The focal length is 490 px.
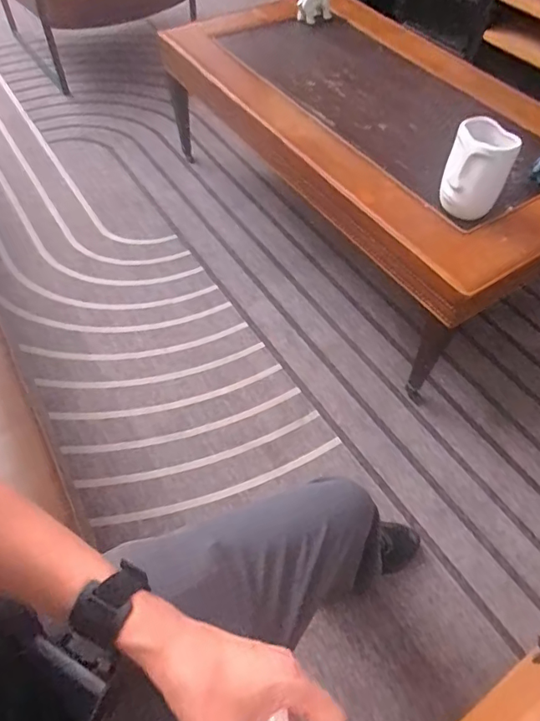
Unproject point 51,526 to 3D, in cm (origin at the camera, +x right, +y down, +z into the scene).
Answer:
(-16.1, 12.2, 36.1)

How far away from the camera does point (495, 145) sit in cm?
105.5

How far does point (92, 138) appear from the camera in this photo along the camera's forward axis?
2042 mm

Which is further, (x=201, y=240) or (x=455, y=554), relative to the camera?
(x=201, y=240)

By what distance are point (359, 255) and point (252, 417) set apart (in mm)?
617

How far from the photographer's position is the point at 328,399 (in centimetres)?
136.5

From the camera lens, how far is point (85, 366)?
1441 millimetres

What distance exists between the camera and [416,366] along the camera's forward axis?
1394 mm

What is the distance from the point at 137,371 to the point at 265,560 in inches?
39.35

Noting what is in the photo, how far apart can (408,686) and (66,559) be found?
919mm

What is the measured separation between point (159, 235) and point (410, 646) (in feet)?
4.783

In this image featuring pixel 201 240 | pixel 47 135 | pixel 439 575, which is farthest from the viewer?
pixel 47 135

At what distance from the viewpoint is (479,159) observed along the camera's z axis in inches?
40.48

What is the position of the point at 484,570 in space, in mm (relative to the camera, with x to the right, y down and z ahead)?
(492, 482, 1127)

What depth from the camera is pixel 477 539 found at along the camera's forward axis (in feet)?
3.781

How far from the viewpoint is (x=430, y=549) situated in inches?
44.31

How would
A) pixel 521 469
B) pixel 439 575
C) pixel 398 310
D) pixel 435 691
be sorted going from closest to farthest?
pixel 435 691
pixel 439 575
pixel 521 469
pixel 398 310

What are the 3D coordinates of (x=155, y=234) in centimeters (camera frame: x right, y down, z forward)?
(-41.0, -45.2, 176.5)

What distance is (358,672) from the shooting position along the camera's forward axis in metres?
1.003

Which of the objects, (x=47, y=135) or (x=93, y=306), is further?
(x=47, y=135)

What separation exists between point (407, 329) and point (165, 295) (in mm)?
778

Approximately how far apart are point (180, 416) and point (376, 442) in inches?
20.82

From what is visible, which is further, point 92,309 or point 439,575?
point 92,309
